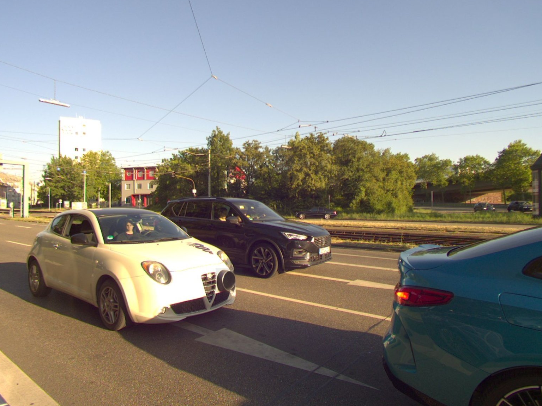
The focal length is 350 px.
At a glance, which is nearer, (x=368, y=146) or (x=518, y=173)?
(x=368, y=146)

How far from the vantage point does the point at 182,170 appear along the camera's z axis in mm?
63455

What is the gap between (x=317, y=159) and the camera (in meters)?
48.1

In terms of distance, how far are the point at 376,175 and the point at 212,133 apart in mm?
29781

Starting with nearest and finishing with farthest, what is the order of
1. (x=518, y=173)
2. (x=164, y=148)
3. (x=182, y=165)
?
(x=164, y=148), (x=182, y=165), (x=518, y=173)

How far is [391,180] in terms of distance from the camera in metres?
56.0

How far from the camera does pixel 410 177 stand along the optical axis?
2367 inches

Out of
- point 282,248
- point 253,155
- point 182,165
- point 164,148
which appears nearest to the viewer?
point 282,248

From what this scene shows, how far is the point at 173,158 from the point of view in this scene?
64.2 m

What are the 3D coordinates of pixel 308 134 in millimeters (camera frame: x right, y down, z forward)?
(5215, -9206, 48743)

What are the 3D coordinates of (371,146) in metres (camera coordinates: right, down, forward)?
(13.95, -7.68, 49.82)

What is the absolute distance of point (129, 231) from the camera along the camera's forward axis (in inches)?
235

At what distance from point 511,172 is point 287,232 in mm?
85943

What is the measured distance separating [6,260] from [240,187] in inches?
2017

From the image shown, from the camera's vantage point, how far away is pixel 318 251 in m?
7.64

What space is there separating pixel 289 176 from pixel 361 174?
31.8ft

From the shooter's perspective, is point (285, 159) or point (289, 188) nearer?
point (289, 188)

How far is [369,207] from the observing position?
5030 cm

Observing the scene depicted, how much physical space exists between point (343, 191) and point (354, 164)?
26.7 feet

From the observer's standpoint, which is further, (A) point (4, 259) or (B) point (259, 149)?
(B) point (259, 149)

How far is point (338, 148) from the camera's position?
163ft

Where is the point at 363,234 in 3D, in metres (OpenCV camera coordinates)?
(5.06, 1.69, 19.70)

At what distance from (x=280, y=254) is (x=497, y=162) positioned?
84277mm
